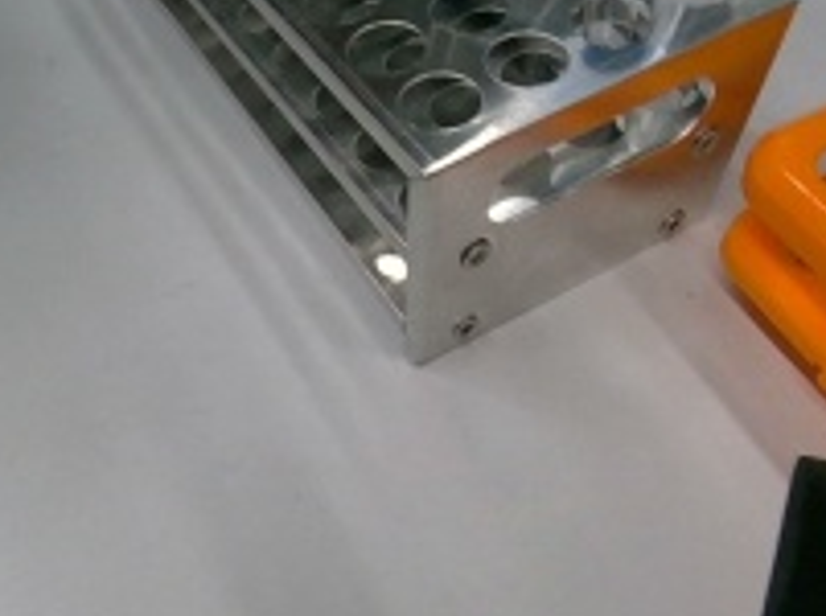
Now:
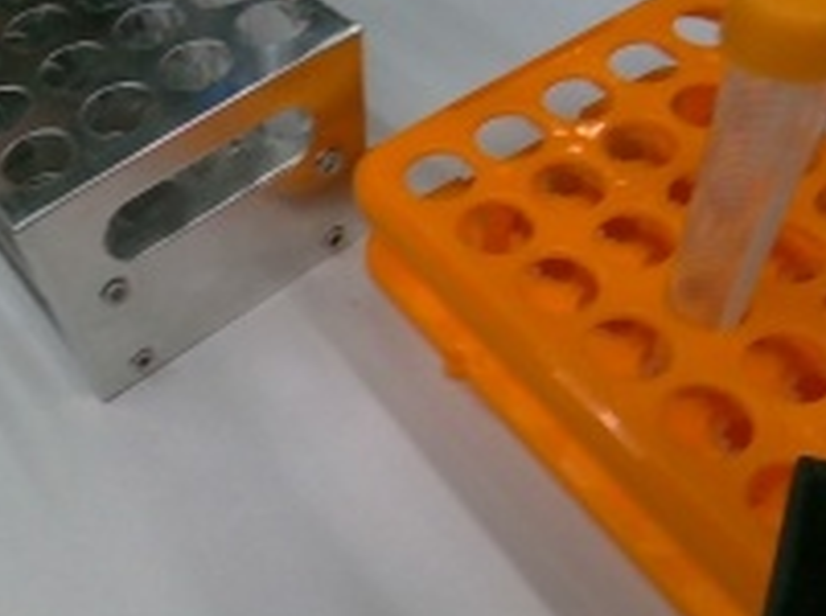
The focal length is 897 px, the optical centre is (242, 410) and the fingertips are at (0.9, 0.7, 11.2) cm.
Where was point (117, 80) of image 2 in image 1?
[520, 27]
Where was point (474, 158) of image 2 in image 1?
out of view
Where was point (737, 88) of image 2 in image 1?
out of view
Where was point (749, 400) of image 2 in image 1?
out of view
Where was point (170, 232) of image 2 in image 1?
[543, 195]
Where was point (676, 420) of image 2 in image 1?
out of view
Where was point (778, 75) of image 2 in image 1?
out of view
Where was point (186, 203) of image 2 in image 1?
[562, 167]
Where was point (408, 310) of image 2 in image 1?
[765, 309]
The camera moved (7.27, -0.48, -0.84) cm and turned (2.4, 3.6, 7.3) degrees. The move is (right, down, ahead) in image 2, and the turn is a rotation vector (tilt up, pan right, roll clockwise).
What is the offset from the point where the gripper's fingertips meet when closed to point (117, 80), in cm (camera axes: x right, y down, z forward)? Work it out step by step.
In image 1: (520, 27)
Lens distortion: small
Without the rotation = (520, 27) rotated by (-2.4, -3.6, -7.3) degrees = (409, 49)
Shift in x = 409 - 117 = 292 px
Pixels from centre = 409 - 242 = 167 px
Depth = (focal length × move right - pixels from centre × move ahead) / shift = (897 × 7.27 - 167 × (-0.84)) / 292 = (6521.19 - (-140.28)) / 292 = 6661.47 / 292 = 22.8 cm
Right of the camera = (x - centre x) × depth / focal length = (117 - 242) × 22.8 / 897 = -3.2 cm
Down from the camera = (y - centre y) × depth / focal length = (80 - 410) × 22.8 / 897 = -8.4 cm
From the fingertips = (right, down, depth) - fingertips = (-3.2, -8.4, 22.8) - (0.9, 0.7, 11.2) = (-4.1, -9.1, 11.6) cm
Would the fingertips close on that exact spot? no
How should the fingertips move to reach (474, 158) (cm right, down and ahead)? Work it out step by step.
In image 1: out of view, so can't triangulate
Depth ≈ 22.7 cm
Right of the camera = (x - centre x) × depth / focal length = (474 - 242) × 22.7 / 897 = 5.9 cm
Down from the camera = (y - centre y) × depth / focal length = (158 - 410) × 22.7 / 897 = -6.4 cm
From the fingertips = (right, down, depth) - fingertips = (5.9, -6.4, 22.7) - (0.9, 0.7, 11.2) = (5.0, -7.1, 11.5) cm
Would the fingertips close on that exact spot? no
